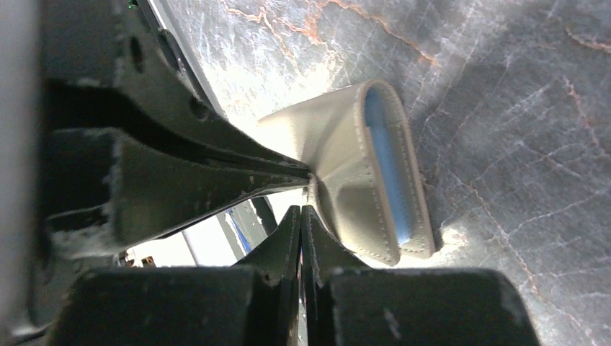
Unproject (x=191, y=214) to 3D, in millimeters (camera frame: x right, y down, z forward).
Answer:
(-32, 11, 87)

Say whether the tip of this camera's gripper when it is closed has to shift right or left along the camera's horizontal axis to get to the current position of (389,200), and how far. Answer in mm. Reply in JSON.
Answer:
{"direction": "right", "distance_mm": 36}

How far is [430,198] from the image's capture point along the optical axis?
125 millimetres

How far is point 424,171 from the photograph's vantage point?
0.404 ft

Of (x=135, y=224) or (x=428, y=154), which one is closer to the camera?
(x=135, y=224)

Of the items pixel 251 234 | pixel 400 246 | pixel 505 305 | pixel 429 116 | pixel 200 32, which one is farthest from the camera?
pixel 251 234

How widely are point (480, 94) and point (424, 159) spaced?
3.2cm

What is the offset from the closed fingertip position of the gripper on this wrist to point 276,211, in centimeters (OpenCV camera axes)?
(-2.1, 1.2, 9.7)

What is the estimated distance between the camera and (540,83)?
0.276 ft

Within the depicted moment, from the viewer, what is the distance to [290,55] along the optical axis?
170 millimetres

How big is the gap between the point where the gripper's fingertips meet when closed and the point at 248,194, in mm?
39

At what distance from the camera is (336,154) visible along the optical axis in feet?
0.449

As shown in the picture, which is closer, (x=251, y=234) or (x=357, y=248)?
(x=357, y=248)

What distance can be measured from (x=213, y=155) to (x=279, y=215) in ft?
0.471

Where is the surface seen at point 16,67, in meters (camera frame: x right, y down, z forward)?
(-0.046, -0.017, 0.049)

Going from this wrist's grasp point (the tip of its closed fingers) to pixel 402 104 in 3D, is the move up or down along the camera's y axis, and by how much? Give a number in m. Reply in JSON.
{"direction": "up", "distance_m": 0.044}

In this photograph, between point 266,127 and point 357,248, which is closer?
point 357,248

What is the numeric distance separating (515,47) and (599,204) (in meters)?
0.047

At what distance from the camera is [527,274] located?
0.336ft

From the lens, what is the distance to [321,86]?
0.158m

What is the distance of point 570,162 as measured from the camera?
0.276ft

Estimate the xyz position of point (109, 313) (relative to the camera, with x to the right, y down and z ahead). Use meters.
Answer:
(-0.020, 0.014, 0.031)

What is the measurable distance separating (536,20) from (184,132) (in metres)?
0.099

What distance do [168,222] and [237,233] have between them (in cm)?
26.5

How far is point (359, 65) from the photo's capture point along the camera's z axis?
133mm

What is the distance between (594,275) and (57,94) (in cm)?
13.7

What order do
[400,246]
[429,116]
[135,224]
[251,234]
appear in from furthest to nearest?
1. [251,234]
2. [400,246]
3. [429,116]
4. [135,224]
